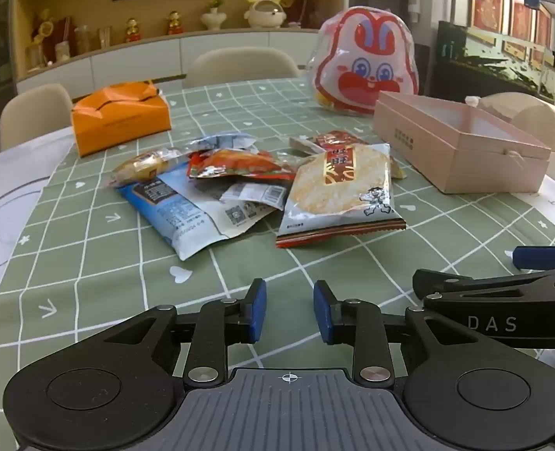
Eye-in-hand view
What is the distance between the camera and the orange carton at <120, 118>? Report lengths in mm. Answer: 359 millimetres
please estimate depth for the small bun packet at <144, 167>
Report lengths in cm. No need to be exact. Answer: 25 centimetres
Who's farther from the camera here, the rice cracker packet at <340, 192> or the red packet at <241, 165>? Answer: the red packet
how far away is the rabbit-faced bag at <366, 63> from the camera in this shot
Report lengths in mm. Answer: 437 millimetres
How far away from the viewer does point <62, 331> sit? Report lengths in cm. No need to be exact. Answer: 14 centimetres
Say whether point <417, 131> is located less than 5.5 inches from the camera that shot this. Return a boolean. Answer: false
